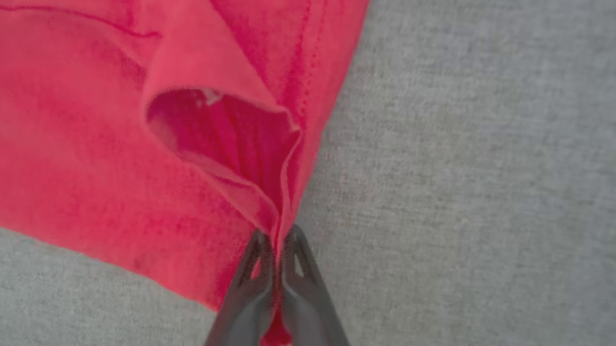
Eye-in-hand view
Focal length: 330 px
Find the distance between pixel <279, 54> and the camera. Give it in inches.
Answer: Roughly 3.5 inches
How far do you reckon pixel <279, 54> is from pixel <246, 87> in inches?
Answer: Roughly 0.6 inches
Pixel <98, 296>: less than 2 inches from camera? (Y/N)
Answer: N
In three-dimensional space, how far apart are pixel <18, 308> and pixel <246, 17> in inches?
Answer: Roughly 5.6 inches
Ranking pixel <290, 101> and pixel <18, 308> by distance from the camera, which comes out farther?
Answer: Pixel <18, 308>
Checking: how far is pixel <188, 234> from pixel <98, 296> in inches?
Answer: Roughly 1.8 inches
